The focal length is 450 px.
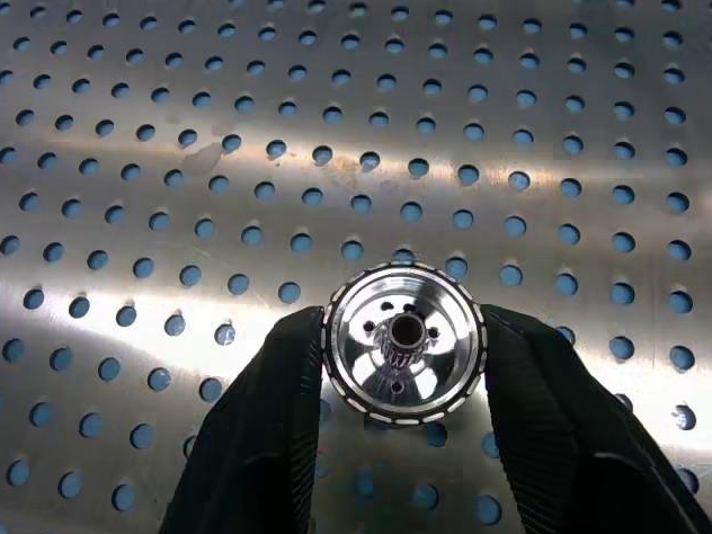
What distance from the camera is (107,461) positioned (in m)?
0.137

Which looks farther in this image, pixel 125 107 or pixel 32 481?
pixel 125 107

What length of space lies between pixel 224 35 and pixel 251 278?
0.116 meters

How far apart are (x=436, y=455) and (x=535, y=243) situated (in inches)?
3.08

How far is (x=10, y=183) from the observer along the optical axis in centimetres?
17.3

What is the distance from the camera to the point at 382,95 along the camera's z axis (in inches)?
7.14

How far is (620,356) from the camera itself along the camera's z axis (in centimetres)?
14.4

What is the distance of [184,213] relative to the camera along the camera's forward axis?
166 millimetres

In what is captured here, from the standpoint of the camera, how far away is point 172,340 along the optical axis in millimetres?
149

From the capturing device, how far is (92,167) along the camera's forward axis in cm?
17.7

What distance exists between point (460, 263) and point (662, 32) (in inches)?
5.44

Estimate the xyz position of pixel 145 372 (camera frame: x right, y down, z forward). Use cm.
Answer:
(-6.9, 3.5, 14.5)

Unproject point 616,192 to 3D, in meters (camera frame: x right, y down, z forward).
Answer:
(0.096, -0.028, 0.164)

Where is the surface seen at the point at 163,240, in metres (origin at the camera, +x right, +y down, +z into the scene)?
(-0.070, -0.010, 0.162)

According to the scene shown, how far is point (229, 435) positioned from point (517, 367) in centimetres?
5.2

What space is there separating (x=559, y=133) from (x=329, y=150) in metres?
0.088

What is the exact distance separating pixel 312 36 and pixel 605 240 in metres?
0.146

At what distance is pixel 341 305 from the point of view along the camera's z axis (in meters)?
0.106

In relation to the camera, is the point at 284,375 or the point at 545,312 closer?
the point at 284,375

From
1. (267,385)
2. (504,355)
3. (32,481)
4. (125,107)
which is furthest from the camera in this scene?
(125,107)

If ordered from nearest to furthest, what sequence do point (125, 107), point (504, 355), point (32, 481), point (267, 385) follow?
1. point (267, 385)
2. point (504, 355)
3. point (32, 481)
4. point (125, 107)

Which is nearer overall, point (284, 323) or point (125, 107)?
point (284, 323)

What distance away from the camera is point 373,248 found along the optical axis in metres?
0.158
